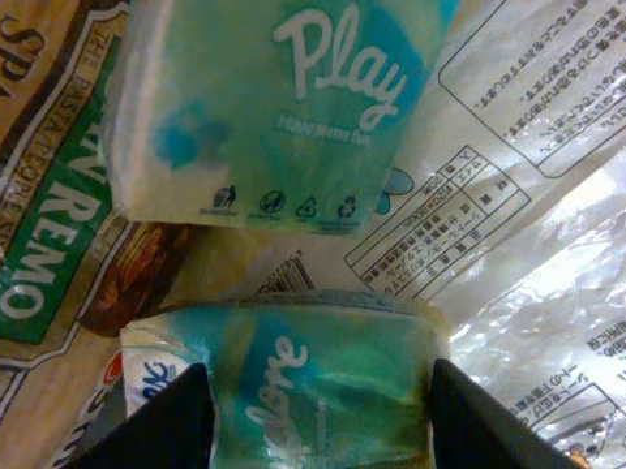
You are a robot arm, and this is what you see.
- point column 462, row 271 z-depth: 9.7cm
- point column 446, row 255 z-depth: 9.7cm
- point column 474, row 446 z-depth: 6.4cm
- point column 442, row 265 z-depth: 9.8cm
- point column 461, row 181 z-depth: 9.5cm
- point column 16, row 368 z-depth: 9.6cm
